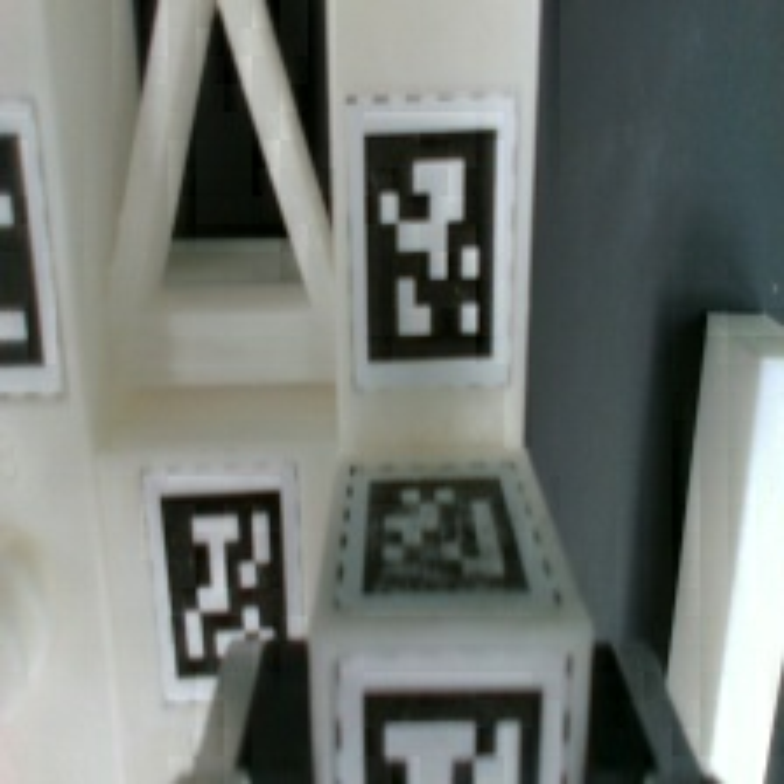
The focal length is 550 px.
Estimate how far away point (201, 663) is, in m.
0.105
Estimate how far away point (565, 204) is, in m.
0.182
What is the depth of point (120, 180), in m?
0.103
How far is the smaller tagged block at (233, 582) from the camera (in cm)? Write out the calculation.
True size ≈ 2.6 cm
Edge pixels: (154, 587), (298, 578)
Size in the image = √((298 - 154)² + (587 - 578)²) = 144 px
Distance from the camera = focal length · true size / size in the image = 550 · 2.6 / 144 = 9.9 cm
